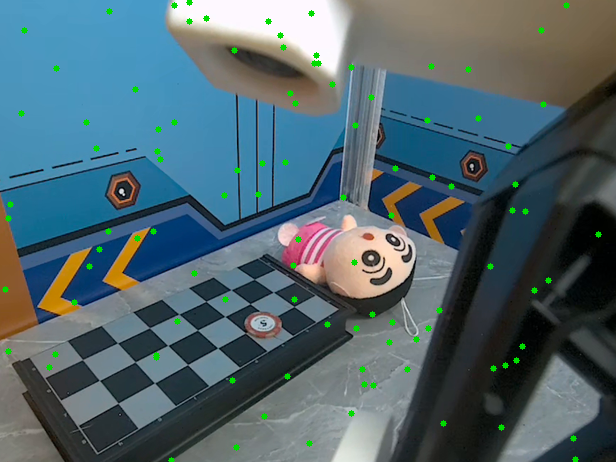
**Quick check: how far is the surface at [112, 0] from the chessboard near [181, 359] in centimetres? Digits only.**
36.4

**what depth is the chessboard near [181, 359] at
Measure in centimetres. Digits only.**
45.4

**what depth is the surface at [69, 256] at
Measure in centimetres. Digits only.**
58.4

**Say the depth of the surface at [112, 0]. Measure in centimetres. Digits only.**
54.0

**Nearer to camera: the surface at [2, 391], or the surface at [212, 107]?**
surface at [2, 391]

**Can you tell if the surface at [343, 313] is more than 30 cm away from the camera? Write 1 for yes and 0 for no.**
1

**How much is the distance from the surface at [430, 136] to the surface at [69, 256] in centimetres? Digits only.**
58.3

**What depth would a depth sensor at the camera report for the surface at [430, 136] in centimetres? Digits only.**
83.3

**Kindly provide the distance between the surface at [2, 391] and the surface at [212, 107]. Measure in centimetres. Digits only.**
41.3

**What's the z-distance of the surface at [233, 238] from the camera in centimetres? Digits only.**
78.1

